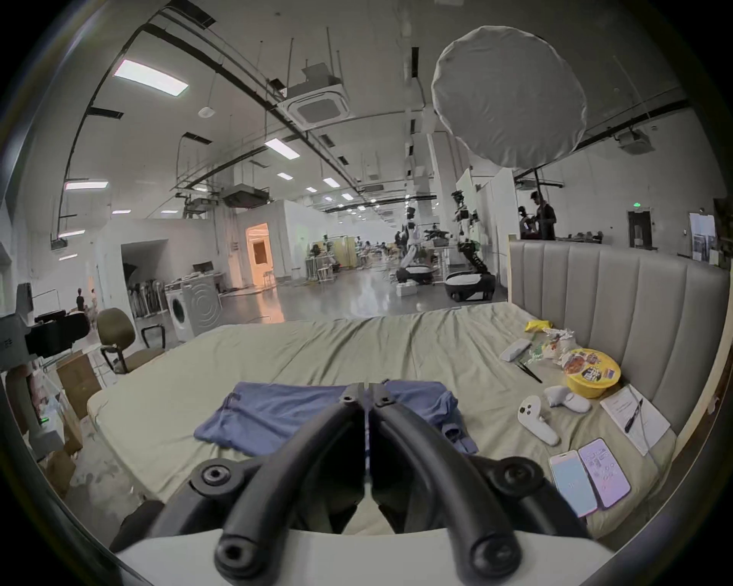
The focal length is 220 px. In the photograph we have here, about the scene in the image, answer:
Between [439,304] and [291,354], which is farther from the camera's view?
[439,304]

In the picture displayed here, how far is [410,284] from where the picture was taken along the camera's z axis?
3696mm

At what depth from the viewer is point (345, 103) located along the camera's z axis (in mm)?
2536

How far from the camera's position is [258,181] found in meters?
6.591

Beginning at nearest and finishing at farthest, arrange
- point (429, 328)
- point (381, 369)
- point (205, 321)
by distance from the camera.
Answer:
point (381, 369), point (429, 328), point (205, 321)

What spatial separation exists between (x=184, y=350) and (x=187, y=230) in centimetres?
726.1

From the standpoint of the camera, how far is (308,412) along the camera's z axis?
0.487 meters

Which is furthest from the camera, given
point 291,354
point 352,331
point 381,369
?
point 352,331

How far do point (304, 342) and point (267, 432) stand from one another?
1.790ft

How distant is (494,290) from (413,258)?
1.785 meters

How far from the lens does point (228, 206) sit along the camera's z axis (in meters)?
6.107

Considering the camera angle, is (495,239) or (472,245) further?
(495,239)

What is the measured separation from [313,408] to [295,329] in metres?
0.691

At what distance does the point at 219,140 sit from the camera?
4.585 m

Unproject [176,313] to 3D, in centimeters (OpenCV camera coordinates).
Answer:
(-256.7, 27.2, 218.1)

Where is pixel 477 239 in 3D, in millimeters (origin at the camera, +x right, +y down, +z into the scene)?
(1595, -780, 2818)

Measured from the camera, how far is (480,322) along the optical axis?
2.916 feet

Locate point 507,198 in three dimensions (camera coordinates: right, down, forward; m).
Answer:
(1.859, -1.254, 2.303)

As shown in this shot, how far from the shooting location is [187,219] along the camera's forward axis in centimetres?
548.5

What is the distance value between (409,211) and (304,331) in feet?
11.888

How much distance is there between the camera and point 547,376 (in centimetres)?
43.6

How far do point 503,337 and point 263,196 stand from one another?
7.980 metres

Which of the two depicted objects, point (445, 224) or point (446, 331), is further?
point (445, 224)
